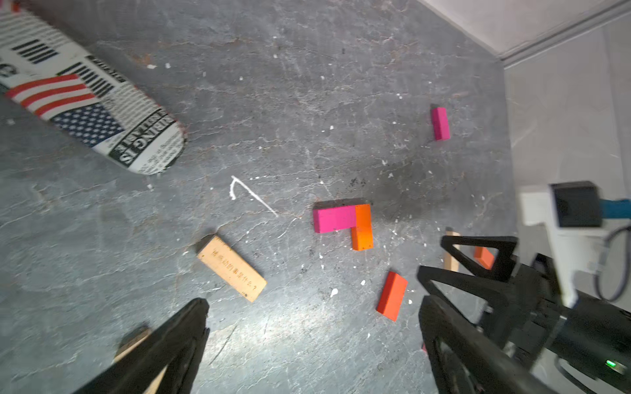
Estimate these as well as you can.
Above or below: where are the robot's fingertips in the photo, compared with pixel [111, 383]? Above
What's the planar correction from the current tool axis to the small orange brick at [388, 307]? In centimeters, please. Right 11.1 centimeters, then down 20.8 centimeters
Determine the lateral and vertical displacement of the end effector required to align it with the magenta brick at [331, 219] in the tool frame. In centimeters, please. Right 2.3 centimeters, then down 7.7 centimeters
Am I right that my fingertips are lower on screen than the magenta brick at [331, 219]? Yes
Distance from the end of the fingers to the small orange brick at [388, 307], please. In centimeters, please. Roughly 28.3 centimeters
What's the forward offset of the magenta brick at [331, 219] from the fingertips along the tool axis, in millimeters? Roughly 179 millimeters
